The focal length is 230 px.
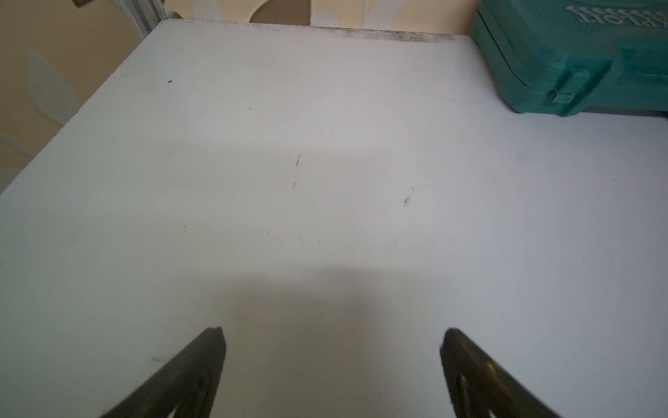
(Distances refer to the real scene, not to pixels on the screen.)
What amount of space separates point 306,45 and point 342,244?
263mm

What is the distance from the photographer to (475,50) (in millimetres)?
306

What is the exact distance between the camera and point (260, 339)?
0.438 feet

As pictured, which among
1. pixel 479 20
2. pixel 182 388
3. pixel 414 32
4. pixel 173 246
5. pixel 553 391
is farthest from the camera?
pixel 414 32

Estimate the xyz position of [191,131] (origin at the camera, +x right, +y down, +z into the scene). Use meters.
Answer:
(-0.131, -0.068, 0.218)

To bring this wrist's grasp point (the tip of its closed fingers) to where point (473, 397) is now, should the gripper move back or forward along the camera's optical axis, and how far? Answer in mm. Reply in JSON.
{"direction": "back", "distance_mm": 17}

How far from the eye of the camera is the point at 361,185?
0.624 ft

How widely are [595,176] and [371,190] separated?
19.8 cm

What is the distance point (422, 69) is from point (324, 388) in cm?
31.4

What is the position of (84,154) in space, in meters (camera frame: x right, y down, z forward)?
(-0.215, -0.044, 0.201)

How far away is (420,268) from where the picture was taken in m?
0.156

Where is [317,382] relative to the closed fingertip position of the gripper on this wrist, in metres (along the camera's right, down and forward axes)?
(-0.008, 0.037, 0.029)

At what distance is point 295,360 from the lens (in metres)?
0.129

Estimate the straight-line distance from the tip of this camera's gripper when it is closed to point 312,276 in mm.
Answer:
59

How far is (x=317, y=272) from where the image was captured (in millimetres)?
154

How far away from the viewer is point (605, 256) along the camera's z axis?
16.4 centimetres

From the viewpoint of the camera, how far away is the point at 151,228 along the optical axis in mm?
167

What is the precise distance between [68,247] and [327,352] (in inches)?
7.40

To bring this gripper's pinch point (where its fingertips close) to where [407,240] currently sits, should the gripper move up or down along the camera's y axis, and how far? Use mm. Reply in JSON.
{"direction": "up", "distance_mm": 29}

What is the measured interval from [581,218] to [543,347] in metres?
0.107

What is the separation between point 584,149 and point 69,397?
0.411m

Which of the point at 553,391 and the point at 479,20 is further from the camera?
the point at 479,20

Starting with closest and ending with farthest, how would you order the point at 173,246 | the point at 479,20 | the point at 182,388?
the point at 182,388 → the point at 173,246 → the point at 479,20

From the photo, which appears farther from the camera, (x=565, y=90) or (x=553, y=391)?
(x=565, y=90)

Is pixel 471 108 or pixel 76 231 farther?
pixel 471 108

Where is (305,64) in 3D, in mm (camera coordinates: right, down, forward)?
(-30, -160, 277)

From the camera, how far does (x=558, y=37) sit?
0.210 meters
